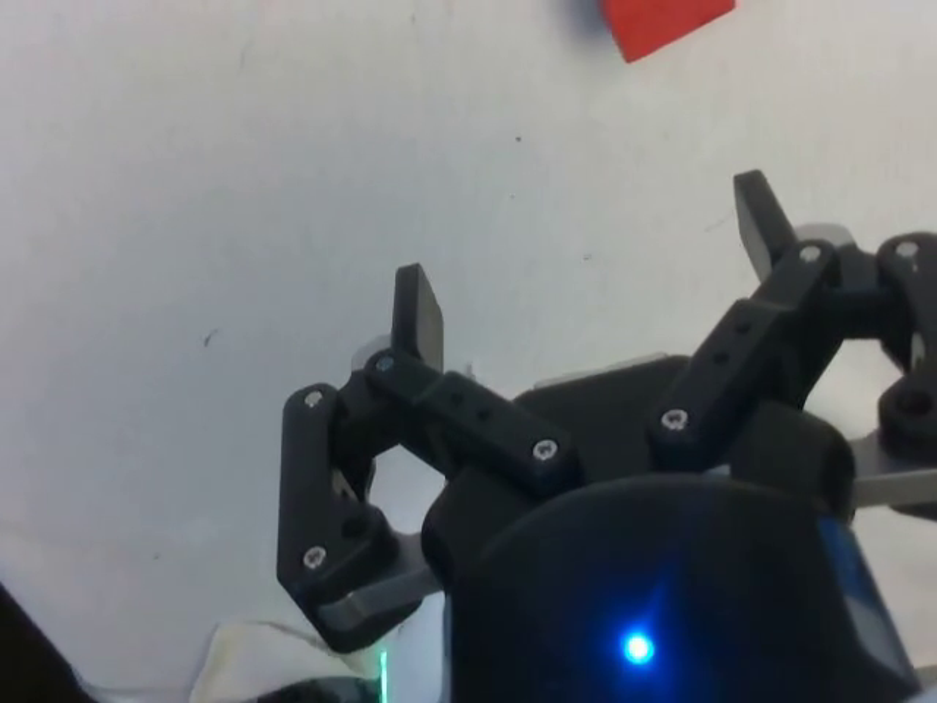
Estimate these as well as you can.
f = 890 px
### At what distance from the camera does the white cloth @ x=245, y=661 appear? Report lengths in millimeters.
714 mm

